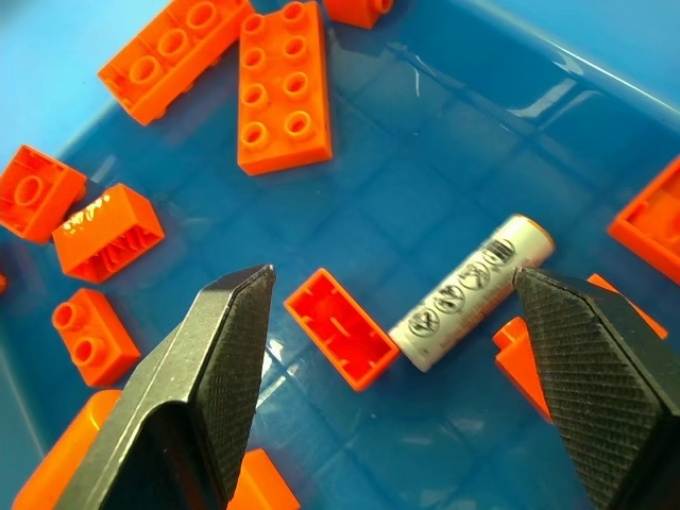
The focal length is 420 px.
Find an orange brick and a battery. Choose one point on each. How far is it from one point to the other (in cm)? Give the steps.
Orange brick: pixel (284, 122), depth ≈ 14.3 cm
Battery: pixel (480, 282), depth ≈ 11.0 cm
Gap in the image plane ≈ 7.6 cm
Depth gap = 14.3 - 11.0 = 3.3 cm
Total distance = √(gap in the image plane² + depth gap²) = √(7.6² + 3.3²) = 8.3 cm
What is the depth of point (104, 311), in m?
0.14
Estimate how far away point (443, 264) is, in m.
0.12
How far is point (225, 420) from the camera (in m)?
0.07
